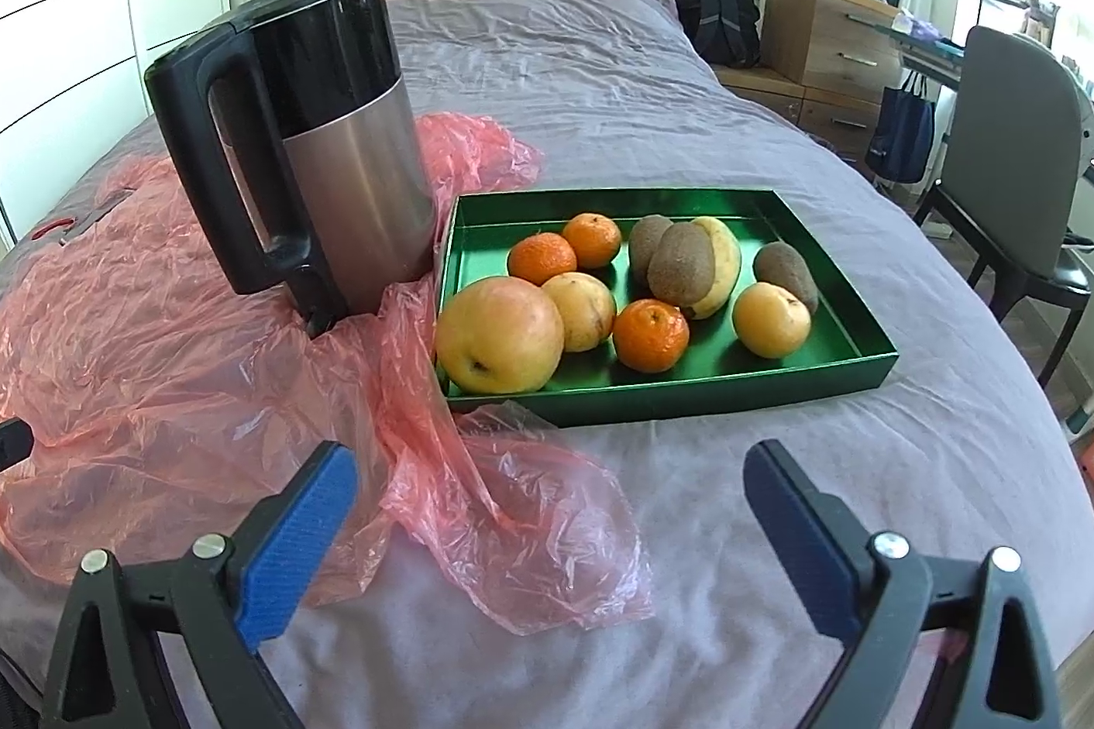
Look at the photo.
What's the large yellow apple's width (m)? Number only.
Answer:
0.070
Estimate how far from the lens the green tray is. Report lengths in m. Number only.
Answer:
0.256
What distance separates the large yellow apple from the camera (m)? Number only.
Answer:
0.238
